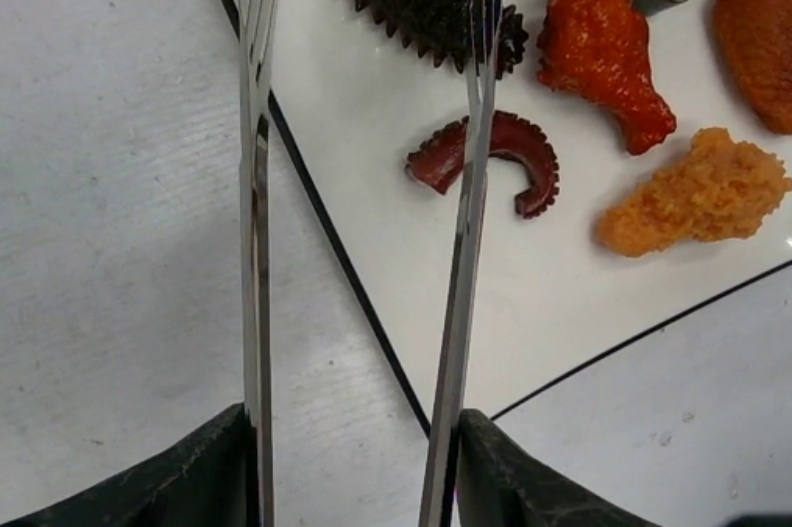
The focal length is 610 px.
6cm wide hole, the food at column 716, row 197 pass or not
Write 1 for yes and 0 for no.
1
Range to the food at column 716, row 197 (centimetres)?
about 22.4cm
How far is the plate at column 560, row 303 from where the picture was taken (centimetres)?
about 25.7cm
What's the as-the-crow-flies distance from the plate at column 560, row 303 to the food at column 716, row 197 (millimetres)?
about 69mm
